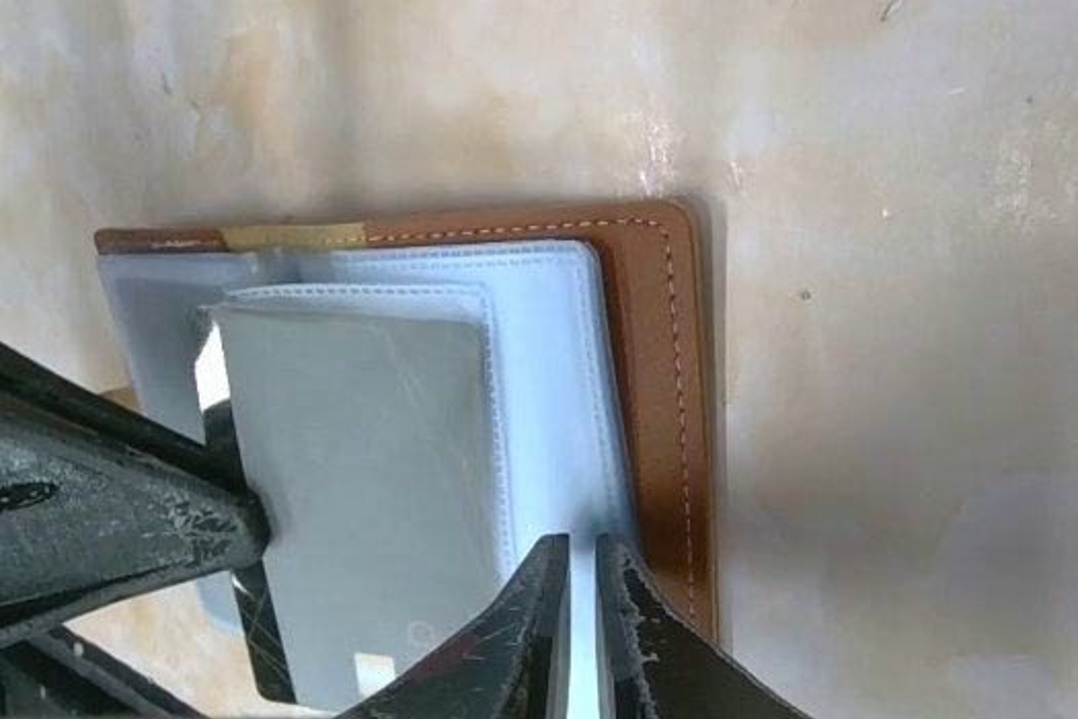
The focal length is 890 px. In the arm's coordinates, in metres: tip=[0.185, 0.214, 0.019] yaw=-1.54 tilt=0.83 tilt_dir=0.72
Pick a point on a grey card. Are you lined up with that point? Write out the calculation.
Grey card: pixel (362, 422)
Spot straight below the gripper: (587, 550)
Gap right in the picture ≈ -0.040 m
Gap up in the picture ≈ 0.019 m
Picture right, in the arm's axes = (cos(yaw), sin(yaw)) = (cos(-1.54), sin(-1.54)) = (0.031, -1.000)
Picture up, in the arm's axes = (-sin(yaw), cos(yaw)) = (1.000, 0.031)
Move = gap right × picture right + gap up × picture up = -0.040 × (0.031, -1.000) + 0.019 × (1.000, 0.031) = (0.018, 0.041) m
Target = tip + move = (0.185, 0.214) + (0.018, 0.041) = (0.203, 0.255) m
Length of the move = √(0.018² + 0.041²) = 0.045 m
Lined up (within 0.02 m)? 0.045 ≥ 0.02, so no
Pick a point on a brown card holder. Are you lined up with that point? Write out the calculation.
Brown card holder: pixel (641, 237)
Spot straight below the gripper: (587, 550)
Gap right in the picture ≈ 0.009 m
Gap up in the picture ≈ 0.052 m
Picture right, in the arm's axes = (cos(yaw), sin(yaw)) = (cos(-1.54), sin(-1.54)) = (0.031, -1.000)
Picture up, in the arm's axes = (-sin(yaw), cos(yaw)) = (1.000, 0.031)
Move = gap right × picture right + gap up × picture up = 0.009 × (0.031, -1.000) + 0.052 × (1.000, 0.031) = (0.052, -0.007) m
Target = tip + move = (0.185, 0.214) + (0.052, -0.007) = (0.237, 0.207) m
Length of the move = √(0.052² + (-0.007)²) = 0.052 m
Lined up (within 0.02 m)? 0.052 ≥ 0.02, so no
